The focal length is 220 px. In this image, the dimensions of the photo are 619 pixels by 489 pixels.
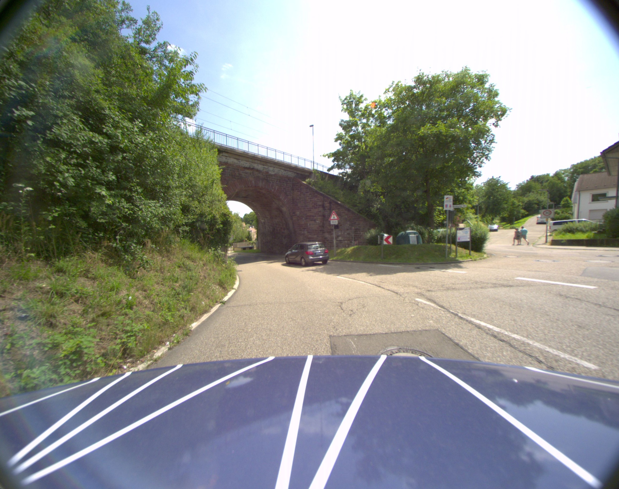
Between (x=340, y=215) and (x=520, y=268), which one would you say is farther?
(x=340, y=215)

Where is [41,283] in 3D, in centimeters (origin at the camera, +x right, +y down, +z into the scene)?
(-392, 53, 316)

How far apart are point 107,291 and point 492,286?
919 cm

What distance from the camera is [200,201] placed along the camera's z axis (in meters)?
9.16

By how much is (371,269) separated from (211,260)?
778 cm

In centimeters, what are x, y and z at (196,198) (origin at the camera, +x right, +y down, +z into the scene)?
(-468, -198, 888)

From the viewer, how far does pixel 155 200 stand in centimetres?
672

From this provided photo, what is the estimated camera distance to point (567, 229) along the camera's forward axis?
22961 mm

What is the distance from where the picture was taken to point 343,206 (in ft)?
69.2

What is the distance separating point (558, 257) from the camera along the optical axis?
37.2 feet

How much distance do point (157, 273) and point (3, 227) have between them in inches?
93.5

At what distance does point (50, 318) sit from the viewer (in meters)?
2.74

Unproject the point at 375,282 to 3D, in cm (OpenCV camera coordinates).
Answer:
(242, 133, 814)

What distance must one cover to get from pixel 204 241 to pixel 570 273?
13749 millimetres

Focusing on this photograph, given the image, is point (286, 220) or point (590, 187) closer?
point (286, 220)

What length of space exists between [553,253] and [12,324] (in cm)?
2078

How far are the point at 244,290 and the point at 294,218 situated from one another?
15.4 m

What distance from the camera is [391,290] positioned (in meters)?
6.68

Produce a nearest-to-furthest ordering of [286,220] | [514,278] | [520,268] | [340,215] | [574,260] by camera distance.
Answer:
[514,278] → [520,268] → [574,260] → [340,215] → [286,220]

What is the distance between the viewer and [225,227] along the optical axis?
963 cm

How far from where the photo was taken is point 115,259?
14.4 ft

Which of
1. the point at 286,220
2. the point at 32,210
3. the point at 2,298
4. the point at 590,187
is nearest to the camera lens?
the point at 2,298

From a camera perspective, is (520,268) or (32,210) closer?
(32,210)
